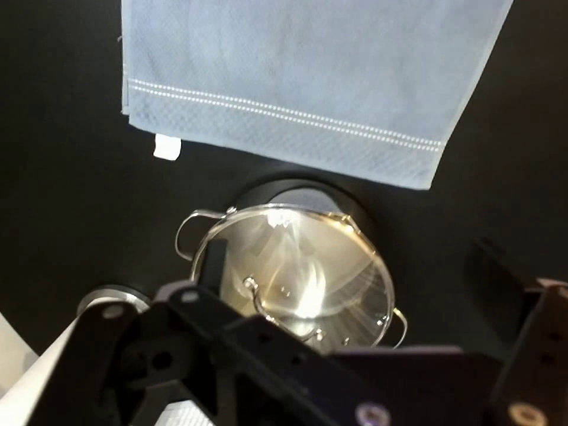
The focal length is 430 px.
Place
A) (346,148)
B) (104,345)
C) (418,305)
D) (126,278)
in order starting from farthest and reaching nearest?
(126,278) → (418,305) → (346,148) → (104,345)

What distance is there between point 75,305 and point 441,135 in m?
0.678

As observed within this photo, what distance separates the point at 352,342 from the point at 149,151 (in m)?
0.395

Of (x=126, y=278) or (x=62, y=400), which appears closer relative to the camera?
(x=62, y=400)

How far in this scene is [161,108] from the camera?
580 mm

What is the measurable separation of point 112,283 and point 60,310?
14.5cm

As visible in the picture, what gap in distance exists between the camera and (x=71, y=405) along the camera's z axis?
0.078m

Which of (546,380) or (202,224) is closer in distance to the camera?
(546,380)

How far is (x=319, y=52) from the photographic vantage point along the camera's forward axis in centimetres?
51.4

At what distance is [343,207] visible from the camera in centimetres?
57.2

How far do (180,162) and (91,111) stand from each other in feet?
0.472

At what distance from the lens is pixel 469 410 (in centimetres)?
8.2

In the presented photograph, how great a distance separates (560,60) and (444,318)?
0.370 m

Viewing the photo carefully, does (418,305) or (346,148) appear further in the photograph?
(418,305)

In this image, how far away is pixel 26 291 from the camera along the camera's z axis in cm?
78.9

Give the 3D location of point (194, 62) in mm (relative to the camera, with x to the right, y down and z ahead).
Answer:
(-113, -191, 545)

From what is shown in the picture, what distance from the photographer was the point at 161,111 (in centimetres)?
58.1

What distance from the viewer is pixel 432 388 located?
0.286 feet

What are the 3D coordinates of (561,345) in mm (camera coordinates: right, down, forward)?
(57, 27, 92)

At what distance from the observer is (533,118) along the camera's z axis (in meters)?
0.512

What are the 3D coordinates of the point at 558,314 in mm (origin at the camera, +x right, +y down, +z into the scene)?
(67, 25, 109)

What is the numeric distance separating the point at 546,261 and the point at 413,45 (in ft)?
1.101

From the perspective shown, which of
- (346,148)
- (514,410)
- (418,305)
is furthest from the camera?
(418,305)
